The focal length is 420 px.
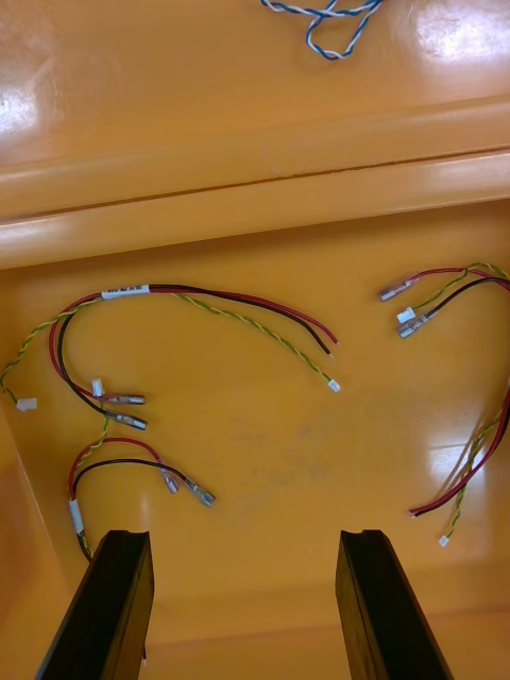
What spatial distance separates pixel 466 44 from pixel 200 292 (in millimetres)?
159

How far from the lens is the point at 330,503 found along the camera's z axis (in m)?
0.251

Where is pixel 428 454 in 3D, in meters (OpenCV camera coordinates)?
(0.106, 0.067, 0.242)

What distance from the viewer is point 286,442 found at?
237 mm

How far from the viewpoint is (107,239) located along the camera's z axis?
5.40 inches

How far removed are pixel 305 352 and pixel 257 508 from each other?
103 millimetres

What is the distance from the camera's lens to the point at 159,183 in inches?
5.23

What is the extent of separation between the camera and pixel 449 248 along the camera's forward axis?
0.204m

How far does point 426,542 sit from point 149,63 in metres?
0.304

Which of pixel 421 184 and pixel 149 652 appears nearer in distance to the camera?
pixel 421 184

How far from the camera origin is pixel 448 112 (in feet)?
0.424

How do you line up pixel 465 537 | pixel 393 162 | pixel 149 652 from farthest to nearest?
pixel 149 652
pixel 465 537
pixel 393 162

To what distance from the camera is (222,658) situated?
0.918ft

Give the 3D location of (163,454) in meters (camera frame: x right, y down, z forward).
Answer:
(-0.047, 0.065, 0.236)

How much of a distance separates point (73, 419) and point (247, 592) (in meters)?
0.161

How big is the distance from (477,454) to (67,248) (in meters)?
0.241

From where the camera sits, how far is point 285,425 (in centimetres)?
23.3

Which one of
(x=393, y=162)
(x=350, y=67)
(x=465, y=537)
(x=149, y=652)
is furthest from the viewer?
(x=149, y=652)

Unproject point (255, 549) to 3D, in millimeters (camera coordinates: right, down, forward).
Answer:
(6, 132, 262)

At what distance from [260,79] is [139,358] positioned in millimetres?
142

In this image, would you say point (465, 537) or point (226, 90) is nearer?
point (226, 90)

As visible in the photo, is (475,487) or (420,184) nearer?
(420,184)

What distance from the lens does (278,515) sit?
0.253 meters
